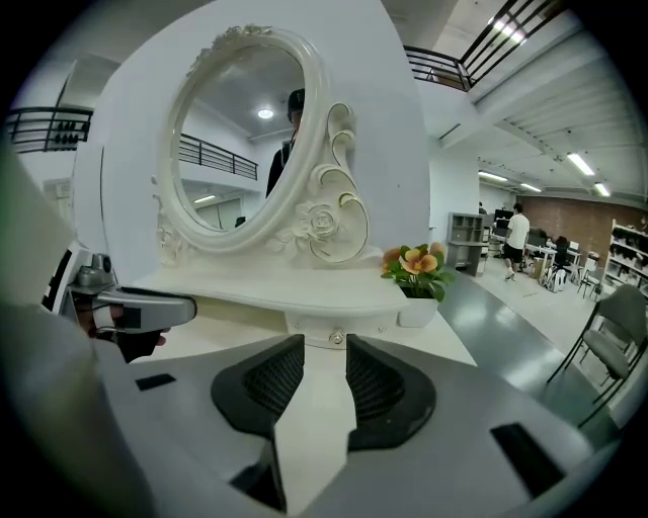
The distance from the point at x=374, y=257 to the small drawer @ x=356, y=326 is 5.4 inches.
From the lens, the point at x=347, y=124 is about 8.8 inches away.
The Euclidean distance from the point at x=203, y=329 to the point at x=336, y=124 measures 19.0 inches.
